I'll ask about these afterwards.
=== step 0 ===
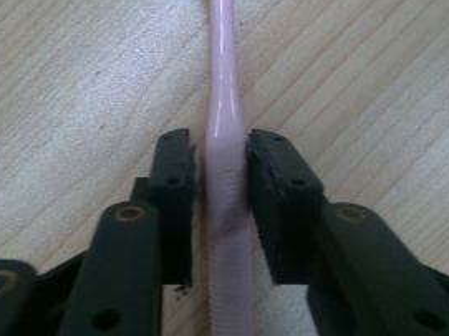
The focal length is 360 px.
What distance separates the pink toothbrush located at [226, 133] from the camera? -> 9.5cm
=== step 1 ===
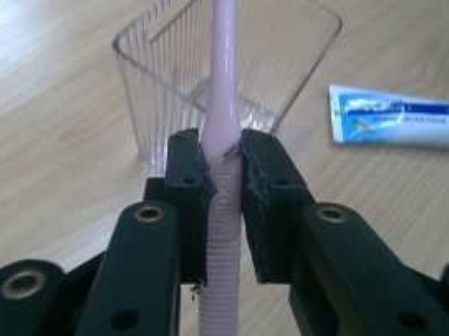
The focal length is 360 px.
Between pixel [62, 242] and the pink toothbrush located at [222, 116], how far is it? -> 18.9cm
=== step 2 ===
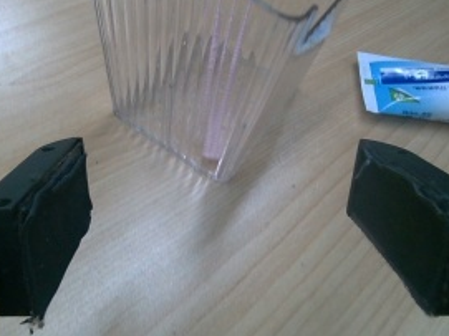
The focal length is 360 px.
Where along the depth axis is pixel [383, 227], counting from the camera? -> 8.8cm
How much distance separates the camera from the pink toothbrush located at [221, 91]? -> 14.1cm
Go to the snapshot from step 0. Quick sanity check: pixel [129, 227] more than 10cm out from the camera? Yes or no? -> no
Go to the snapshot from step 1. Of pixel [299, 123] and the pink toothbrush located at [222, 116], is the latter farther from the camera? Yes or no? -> no
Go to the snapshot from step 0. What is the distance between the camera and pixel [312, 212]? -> 7.7cm
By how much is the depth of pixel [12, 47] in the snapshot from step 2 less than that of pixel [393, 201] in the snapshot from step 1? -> 7.6cm
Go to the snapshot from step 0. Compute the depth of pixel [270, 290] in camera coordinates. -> 12.1cm
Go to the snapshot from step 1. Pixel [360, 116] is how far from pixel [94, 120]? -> 21.8cm
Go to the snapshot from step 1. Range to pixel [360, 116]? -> 30.8cm
